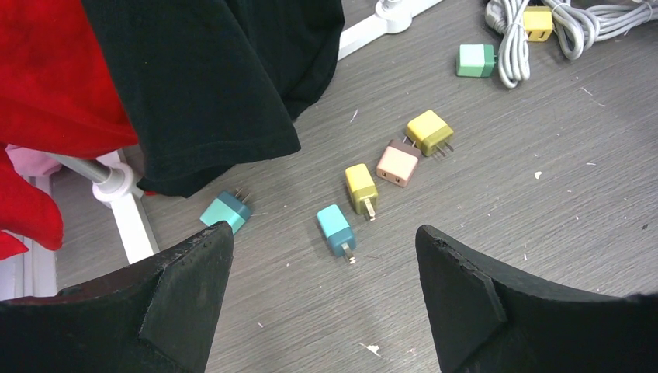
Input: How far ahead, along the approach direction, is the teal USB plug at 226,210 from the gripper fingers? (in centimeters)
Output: 15.1
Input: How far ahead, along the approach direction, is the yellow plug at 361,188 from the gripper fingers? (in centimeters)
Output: 15.6
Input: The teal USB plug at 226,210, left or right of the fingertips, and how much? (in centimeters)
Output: 11.7 to the left
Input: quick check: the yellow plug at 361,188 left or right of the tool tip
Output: right
